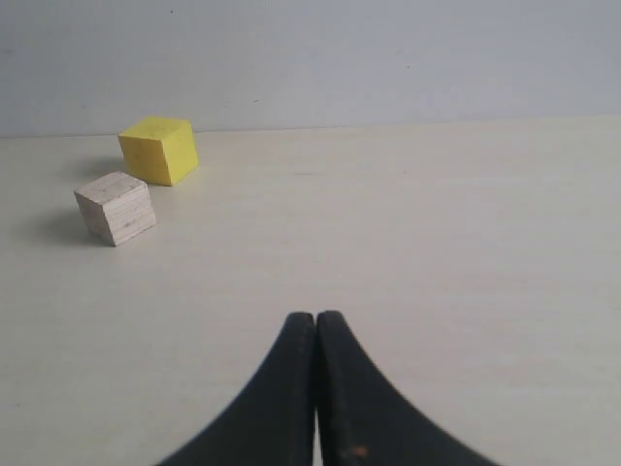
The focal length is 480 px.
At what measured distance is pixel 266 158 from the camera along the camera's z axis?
0.618 m

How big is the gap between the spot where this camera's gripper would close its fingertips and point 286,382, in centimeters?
3.7

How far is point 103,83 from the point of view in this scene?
0.676 metres

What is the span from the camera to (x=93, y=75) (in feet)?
2.197

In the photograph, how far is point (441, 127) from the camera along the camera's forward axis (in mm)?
664

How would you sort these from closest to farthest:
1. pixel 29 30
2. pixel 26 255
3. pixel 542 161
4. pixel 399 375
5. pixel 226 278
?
pixel 399 375 < pixel 226 278 < pixel 26 255 < pixel 542 161 < pixel 29 30

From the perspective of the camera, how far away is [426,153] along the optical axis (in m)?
0.601

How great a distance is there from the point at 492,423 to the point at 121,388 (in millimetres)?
244

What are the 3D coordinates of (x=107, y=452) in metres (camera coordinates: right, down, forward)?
(-0.123, 0.146, 0.295)

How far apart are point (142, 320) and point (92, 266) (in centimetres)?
10.0

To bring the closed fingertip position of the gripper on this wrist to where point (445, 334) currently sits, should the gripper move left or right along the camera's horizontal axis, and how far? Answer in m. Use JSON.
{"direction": "right", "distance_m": 0.100}

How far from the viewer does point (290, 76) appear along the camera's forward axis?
65.2 cm

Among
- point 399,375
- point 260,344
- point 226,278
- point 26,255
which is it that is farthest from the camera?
point 26,255

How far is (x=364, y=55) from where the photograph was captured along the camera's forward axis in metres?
0.631

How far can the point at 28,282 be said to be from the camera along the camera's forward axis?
0.436 meters

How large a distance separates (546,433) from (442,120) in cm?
47.0

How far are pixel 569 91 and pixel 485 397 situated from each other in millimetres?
492

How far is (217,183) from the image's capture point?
57.2 centimetres

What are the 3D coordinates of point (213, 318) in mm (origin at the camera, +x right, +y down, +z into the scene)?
(-75, 84, 382)

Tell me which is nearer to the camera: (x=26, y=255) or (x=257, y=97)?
(x=26, y=255)

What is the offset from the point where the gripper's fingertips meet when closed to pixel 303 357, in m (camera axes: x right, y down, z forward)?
(-0.003, -0.006, -0.028)

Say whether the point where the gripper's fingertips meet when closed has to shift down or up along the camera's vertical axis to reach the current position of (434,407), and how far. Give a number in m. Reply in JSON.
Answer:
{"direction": "down", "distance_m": 0.089}

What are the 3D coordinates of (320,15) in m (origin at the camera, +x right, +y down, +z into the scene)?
(0.015, -0.251, 0.606)

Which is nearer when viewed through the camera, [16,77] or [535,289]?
[535,289]

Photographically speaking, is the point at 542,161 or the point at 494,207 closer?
the point at 494,207

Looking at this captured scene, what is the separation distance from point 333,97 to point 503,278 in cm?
36.4

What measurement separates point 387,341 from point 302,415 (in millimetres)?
291
